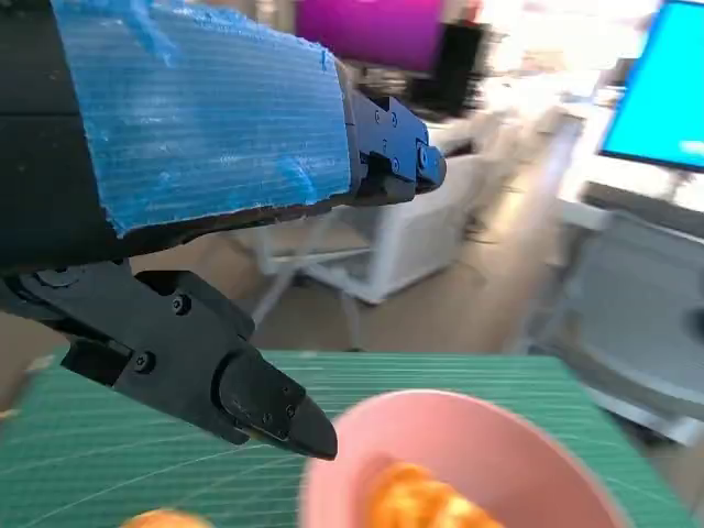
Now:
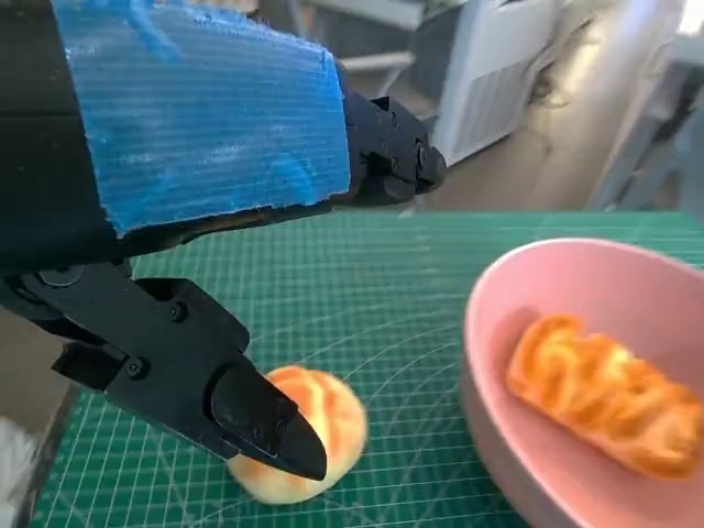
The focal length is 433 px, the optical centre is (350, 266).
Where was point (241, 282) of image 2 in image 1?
[131, 418]
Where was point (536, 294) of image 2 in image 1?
[390, 440]
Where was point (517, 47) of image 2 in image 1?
[445, 196]
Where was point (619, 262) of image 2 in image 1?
[460, 412]
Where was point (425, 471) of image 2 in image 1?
out of view
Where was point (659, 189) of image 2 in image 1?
[564, 327]
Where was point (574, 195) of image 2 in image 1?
[502, 325]
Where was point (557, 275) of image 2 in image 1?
[408, 423]
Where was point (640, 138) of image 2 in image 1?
[546, 280]
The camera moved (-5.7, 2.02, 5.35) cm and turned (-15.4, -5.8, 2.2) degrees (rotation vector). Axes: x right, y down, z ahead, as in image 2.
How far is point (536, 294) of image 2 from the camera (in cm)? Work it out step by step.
Same point in image 1: (390, 440)
Lens distortion: small
Corrected for the turn = (390, 440) rotated by (15.4, 5.8, -2.2) degrees = (435, 314)
Parallax in x = 435 - 536 = -101 px
Pixels from centre = 435 - 350 = 85 px
Depth = (focal length × move right - pixels from centre × move ahead) / parallax = (433 × (-5.7) - 85 × 5.35) / (-101) = (-2468.1 - 454.75) / (-101) = -2922.85 / (-101) = 28.9 cm
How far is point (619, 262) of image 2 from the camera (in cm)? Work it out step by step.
Same point in image 1: (460, 412)
Lens distortion: small
Corrected for the turn = (460, 412) rotated by (15.4, 5.8, -2.2) degrees = (505, 288)
Parallax in x = 505 - 619 = -114 px
Pixels from centre = 505 - 350 = 155 px
Depth = (focal length × move right - pixels from centre × move ahead) / parallax = (433 × (-5.7) - 155 × 5.35) / (-114) = (-2468.1 - 829.25) / (-114) = -3297.35 / (-114) = 28.9 cm
